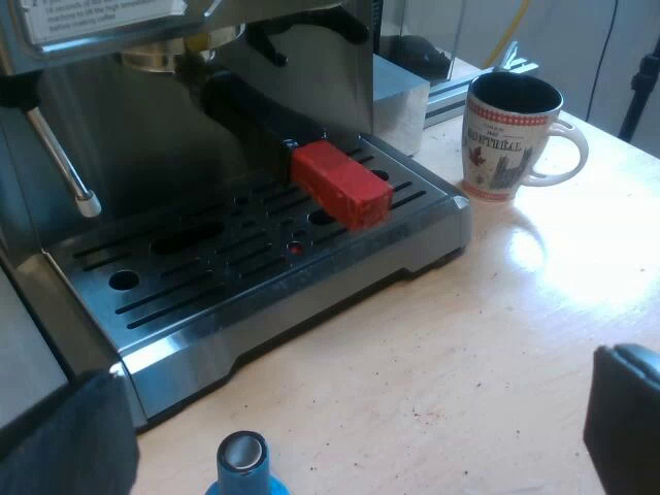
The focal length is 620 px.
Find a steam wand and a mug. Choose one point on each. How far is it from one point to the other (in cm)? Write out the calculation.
Steam wand: pixel (62, 165), depth ≈ 38.4 cm
Mug: pixel (510, 140), depth ≈ 54.5 cm
Gap in the image plane ≈ 32.1 cm
Depth gap = 54.5 - 38.4 = 16.1 cm
Total distance = sqrt(gap in the image plane^2 + depth gap^2) = sqrt(32.1^2 + 16.1^2) = 35.9 cm
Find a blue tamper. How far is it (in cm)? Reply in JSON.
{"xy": [242, 464], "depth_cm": 29.6}
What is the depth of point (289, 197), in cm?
47.8
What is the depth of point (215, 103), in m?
0.31
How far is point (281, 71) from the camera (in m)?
0.48
